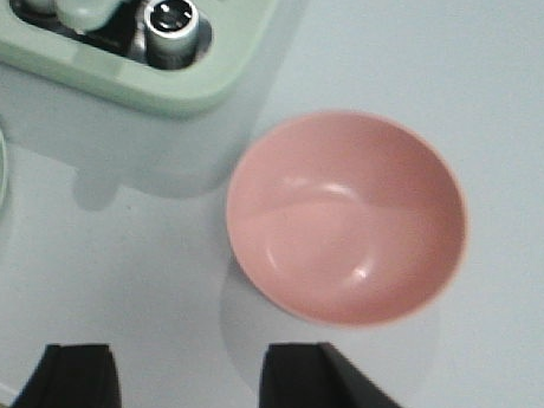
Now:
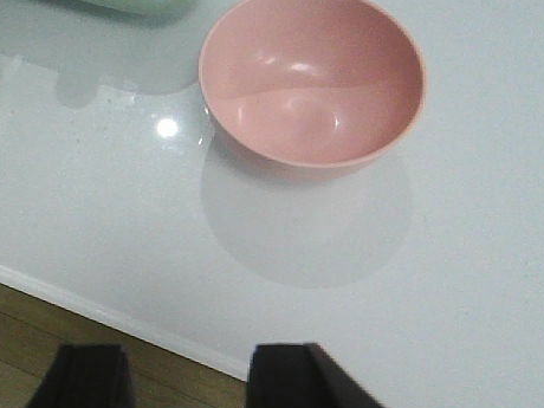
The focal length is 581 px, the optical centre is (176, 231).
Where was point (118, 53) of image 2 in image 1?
[139, 150]
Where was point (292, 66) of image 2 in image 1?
[324, 185]
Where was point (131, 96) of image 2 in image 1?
[152, 199]
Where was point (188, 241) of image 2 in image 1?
[206, 374]
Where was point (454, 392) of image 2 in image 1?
out of view
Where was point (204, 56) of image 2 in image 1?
[231, 191]
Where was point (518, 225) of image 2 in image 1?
out of view
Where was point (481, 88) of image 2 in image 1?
[524, 208]
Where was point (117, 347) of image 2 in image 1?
on the gripper
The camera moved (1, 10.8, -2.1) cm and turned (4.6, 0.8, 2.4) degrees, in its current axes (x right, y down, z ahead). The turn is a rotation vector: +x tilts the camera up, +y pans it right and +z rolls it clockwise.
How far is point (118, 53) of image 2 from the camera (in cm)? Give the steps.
In image 1: (139, 150)
Lens distortion: small
Corrected for the turn = (139, 150) rotated by (-4.6, -0.8, -2.4) degrees = (129, 199)
Disparity in y = 199 - 53 = 146 px
Pixels from centre = 199 - 231 = -32 px
Depth = (focal length * move down - pixels from centre * move ahead) / disparity = (581 * 10.8 - (-32) * (-2.1)) / 146 = (6274.8 - 67.2) / 146 = 6207.6 / 146 = 42.5 cm
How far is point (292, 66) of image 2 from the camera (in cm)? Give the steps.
In image 1: (324, 185)
Lens distortion: small
Corrected for the turn = (324, 185) rotated by (-4.6, -0.8, -2.4) degrees = (314, 226)
Disparity in y = 226 - 66 = 160 px
Pixels from centre = 226 - 231 = -5 px
Depth = (focal length * move down - pixels from centre * move ahead) / disparity = (581 * 10.8 - (-5) * (-2.1)) / 160 = (6274.8 - 10.5) / 160 = 6264.3 / 160 = 39.2 cm
